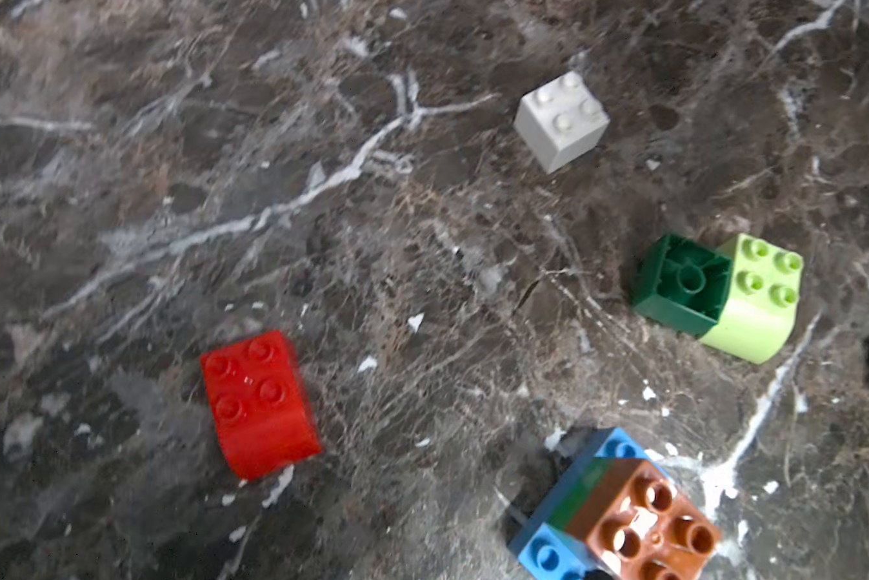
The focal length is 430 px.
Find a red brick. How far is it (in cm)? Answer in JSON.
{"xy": [257, 405], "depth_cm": 16.5}
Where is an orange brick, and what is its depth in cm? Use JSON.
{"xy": [648, 534], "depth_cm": 12.8}
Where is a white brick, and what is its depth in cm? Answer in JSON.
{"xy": [564, 117], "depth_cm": 20.6}
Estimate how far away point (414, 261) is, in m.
0.205
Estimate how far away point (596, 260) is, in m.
0.215
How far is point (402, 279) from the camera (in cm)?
20.3
